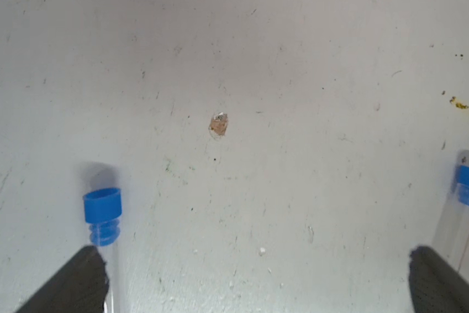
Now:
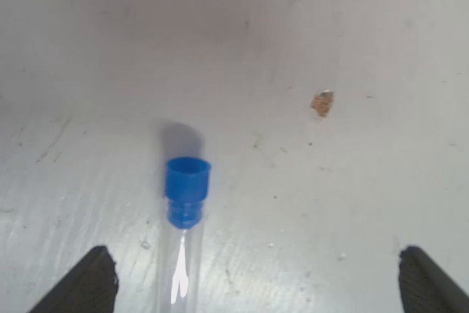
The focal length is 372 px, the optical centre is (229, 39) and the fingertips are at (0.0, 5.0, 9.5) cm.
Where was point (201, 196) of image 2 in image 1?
[115, 215]
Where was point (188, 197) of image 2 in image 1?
[101, 217]
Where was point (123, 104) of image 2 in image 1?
[49, 153]
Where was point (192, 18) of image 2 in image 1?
[96, 77]
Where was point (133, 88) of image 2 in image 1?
[56, 140]
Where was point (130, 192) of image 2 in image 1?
[65, 225]
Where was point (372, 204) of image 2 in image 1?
[281, 202]
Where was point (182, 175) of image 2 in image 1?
[94, 200]
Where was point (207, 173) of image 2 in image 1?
[118, 195]
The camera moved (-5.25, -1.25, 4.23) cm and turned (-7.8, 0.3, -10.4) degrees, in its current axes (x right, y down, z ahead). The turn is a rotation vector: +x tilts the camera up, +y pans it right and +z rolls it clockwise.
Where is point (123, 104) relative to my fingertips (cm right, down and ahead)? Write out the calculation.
Same point in image 1: (49, 153)
Lens distortion: small
Without the rotation = (49, 153) rotated by (7.8, -0.3, 10.4) degrees = (39, 67)
Disparity in x = 39 - 123 = -84 px
Pixels from centre = 39 - 229 = -190 px
Depth = (focal length * move right - pixels from centre * move ahead) / disparity = (372 * (-5.25) - (-190) * 4.23) / (-84) = (-1953 - (-803.7)) / (-84) = -1149.3 / (-84) = 13.7 cm
Right of the camera: about -3.9 cm
Down from the camera: about 2.2 cm
From the fingertips = (right, down, depth) - fingertips = (-3.9, 2.2, 13.7) - (0.0, 5.0, 9.5) = (-3.9, -2.8, 4.2) cm
If I closed now, would that point be between the fingertips? no
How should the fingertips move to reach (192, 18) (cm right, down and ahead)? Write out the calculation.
Same point in image 1: (96, 77)
Lens distortion: small
Without the rotation = (96, 77) rotated by (7.8, -0.3, 10.4) degrees = (94, 2)
Disparity in x = 94 - 192 = -98 px
Pixels from centre = 94 - 229 = -135 px
Depth = (focal length * move right - pixels from centre * move ahead) / disparity = (372 * (-5.25) - (-135) * 4.23) / (-98) = (-1953 - (-571.05)) / (-98) = -1381.95 / (-98) = 14.1 cm
Right of the camera = (x - centre x) * depth / focal length = (192 - 229) * 14.1 / 372 = -1.4 cm
Down from the camera = (y - centre y) * depth / focal length = (18 - 39) * 14.1 / 372 = -0.8 cm
From the fingertips = (right, down, depth) - fingertips = (-1.4, -0.8, 14.1) - (0.0, 5.0, 9.5) = (-1.4, -5.8, 4.6) cm
If I closed now, would that point be between the fingertips? no
